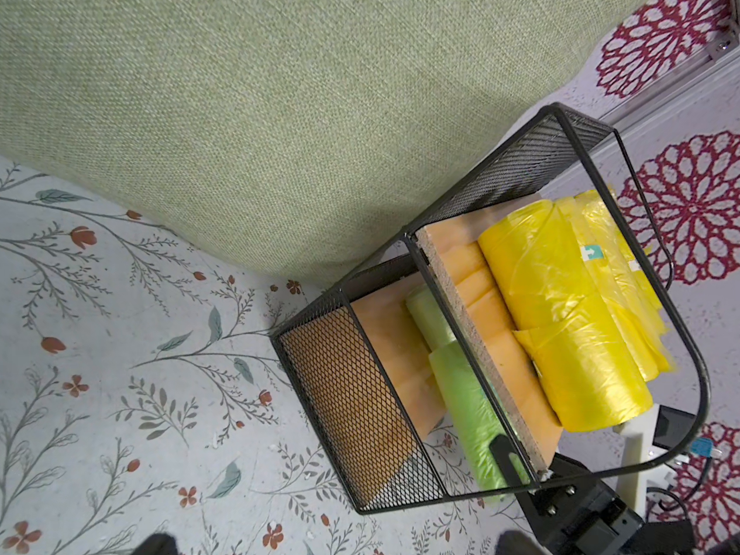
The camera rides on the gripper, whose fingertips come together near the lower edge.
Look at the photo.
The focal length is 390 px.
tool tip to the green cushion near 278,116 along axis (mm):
161
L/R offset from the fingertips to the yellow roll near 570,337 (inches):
right by 5
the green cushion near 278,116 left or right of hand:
left
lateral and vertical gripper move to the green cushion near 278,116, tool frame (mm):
left by 34, then up by 89
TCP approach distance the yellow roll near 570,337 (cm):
14
